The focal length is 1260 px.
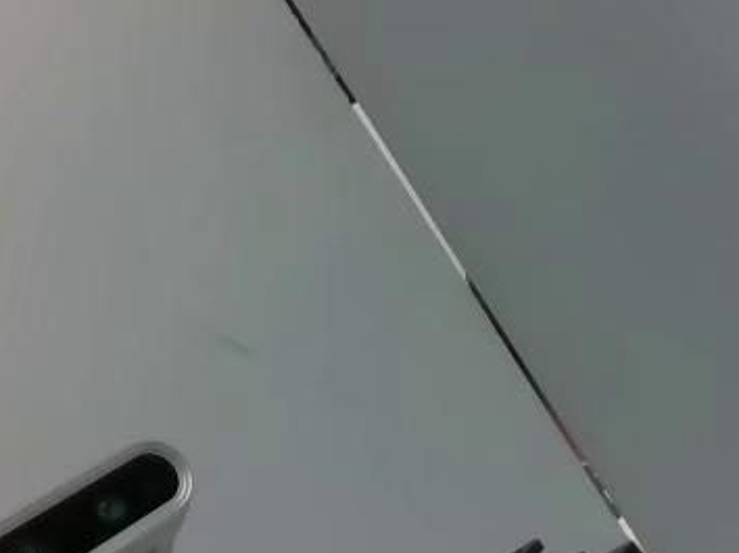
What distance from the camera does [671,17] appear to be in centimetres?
58.4

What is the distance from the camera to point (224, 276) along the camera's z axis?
0.829 meters

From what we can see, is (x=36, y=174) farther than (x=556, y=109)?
Yes

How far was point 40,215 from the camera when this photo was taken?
817mm

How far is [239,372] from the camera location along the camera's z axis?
0.816m

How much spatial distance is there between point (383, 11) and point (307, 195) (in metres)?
0.136

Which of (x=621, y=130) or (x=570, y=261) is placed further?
(x=570, y=261)

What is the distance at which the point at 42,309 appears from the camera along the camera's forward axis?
0.804m

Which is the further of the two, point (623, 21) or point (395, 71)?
point (395, 71)

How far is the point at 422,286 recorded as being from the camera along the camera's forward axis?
2.792 ft

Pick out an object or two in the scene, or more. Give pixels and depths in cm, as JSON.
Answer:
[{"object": "pale panelled wall", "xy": [656, 111], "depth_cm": 62.2}]

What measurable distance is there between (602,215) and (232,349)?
26.2 centimetres

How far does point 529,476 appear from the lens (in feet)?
2.736

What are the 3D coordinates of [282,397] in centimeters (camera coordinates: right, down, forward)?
(-5.6, 7.8, 81.8)

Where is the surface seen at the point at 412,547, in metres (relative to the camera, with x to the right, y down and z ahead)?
(0.027, 0.175, 0.810)

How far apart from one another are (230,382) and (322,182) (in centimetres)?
14.9

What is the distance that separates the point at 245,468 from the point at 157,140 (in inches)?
8.72

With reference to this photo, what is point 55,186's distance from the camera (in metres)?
0.823
